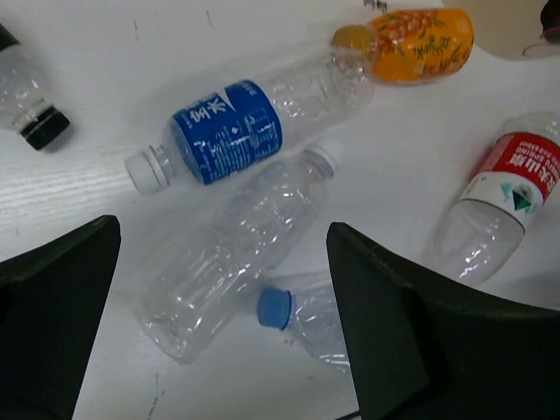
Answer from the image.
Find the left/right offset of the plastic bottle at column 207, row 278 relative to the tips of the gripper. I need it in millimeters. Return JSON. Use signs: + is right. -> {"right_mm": -20}
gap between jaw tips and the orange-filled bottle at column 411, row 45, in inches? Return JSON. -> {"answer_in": 11.0}
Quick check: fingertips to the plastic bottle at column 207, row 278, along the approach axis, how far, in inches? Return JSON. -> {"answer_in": 2.7}
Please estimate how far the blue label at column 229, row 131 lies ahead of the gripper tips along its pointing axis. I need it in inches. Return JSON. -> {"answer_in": 4.9}
